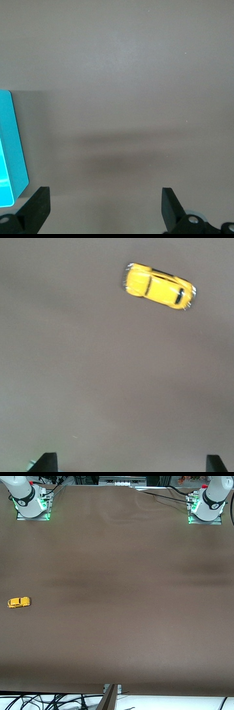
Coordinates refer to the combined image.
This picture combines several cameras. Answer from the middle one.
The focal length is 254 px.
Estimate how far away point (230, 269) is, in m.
0.390
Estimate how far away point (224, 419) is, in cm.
51.2
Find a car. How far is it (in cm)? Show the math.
Pixel: (158, 285)
Edge pixels: (126, 276), (193, 297)
Apparent size = √((193 − 126)² + (297 − 276)²) = 70 px
Actual size ≈ 10.8 cm
Distance from the camera = focal length × actual size / apparent size = 254 × 10.8 / 70 = 39.2 cm
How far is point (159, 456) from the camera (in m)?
0.571
